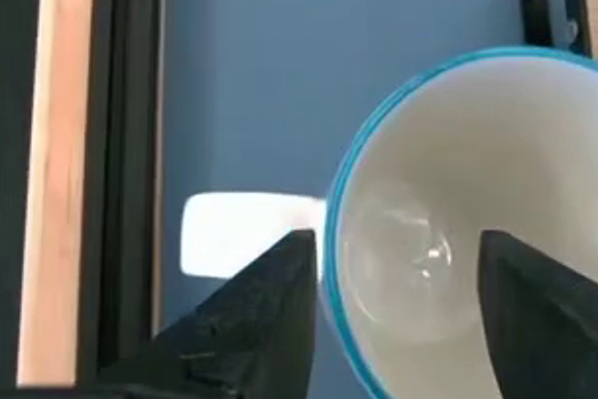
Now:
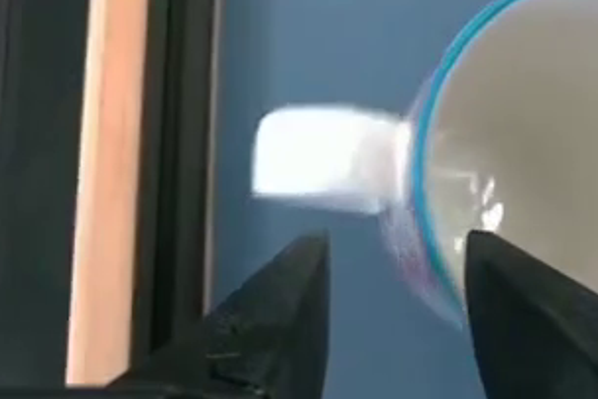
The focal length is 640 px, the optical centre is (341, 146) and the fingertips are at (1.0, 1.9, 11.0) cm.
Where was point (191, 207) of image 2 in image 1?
[136, 255]
